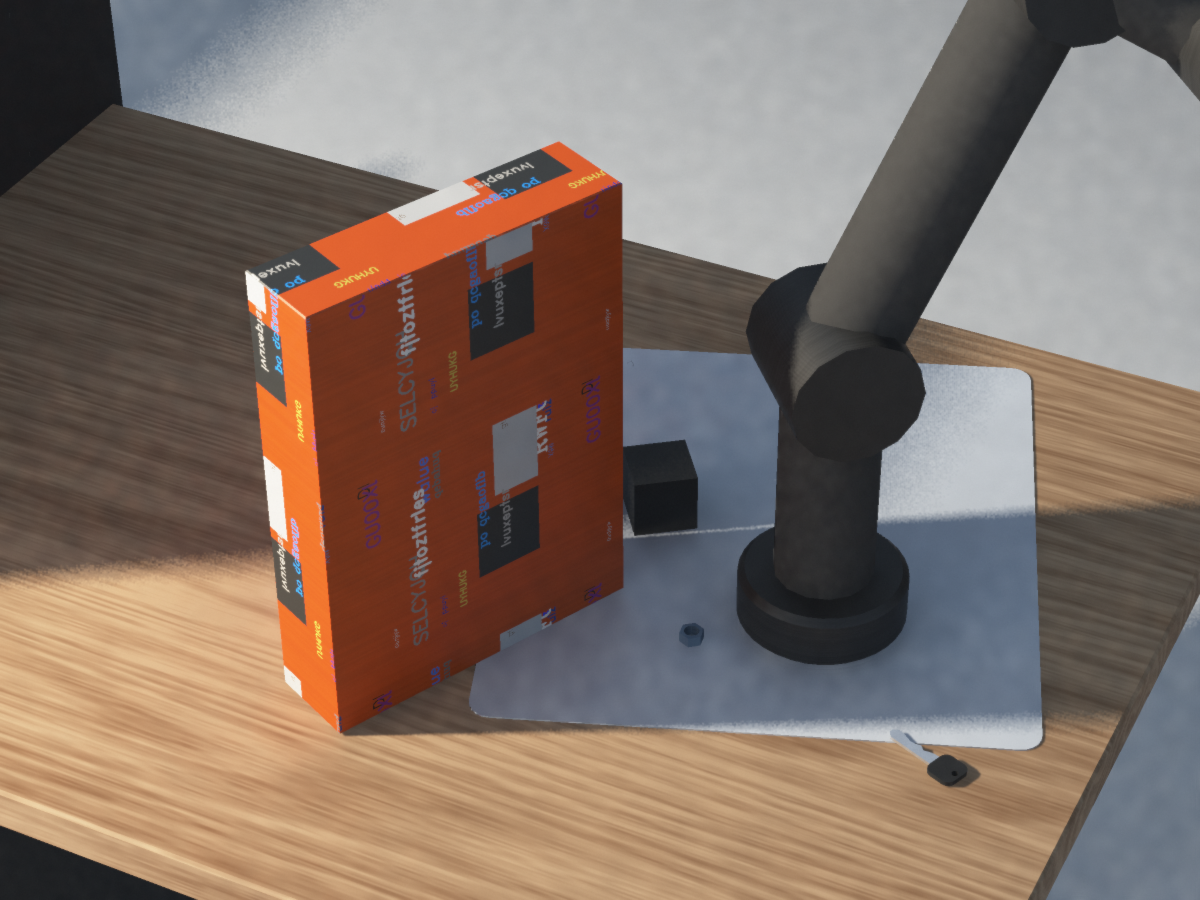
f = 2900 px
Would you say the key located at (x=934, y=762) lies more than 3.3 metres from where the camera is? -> No
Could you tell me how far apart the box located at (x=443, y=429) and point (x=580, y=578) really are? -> 0.18 metres
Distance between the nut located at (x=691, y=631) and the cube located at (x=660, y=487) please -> 0.10 metres
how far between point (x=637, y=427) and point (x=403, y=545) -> 0.31 metres
